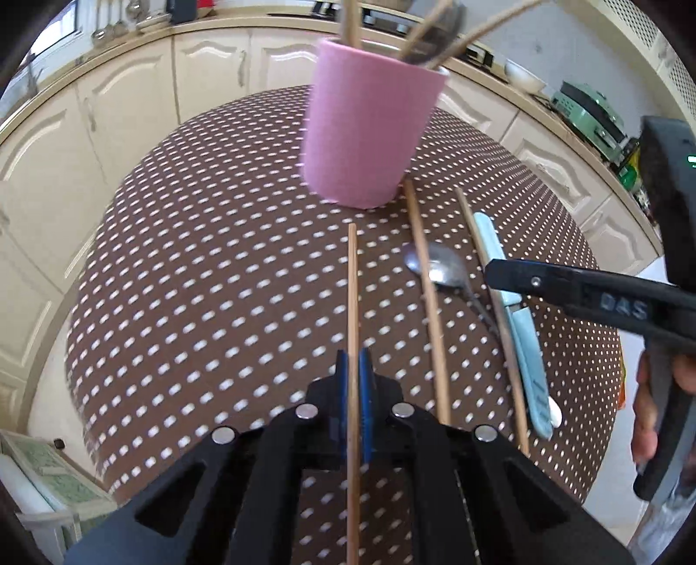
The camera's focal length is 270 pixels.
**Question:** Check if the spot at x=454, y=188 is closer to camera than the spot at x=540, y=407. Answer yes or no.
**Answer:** no

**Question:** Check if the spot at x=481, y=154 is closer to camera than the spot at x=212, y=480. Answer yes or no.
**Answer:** no

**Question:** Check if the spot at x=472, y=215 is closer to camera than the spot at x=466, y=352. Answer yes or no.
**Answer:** no

